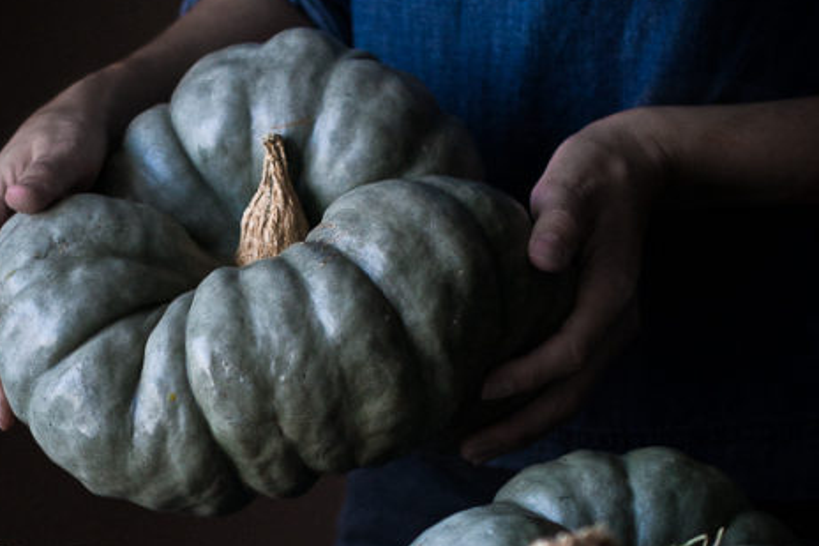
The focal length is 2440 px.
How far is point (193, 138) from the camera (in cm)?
114.3
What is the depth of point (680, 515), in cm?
104.3
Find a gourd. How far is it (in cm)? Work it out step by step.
Position in the image: (263, 283)
Opposite edges: (9, 389), (496, 193)
Apparent span = sqrt((496 - 9)^2 + (389 - 193)^2) = 525 px
Actual span: about 23.2 cm
Distance = focal length * actual span / apparent span = 2440 * 23.2 / 525 = 107.8 cm
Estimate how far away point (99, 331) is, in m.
1.08
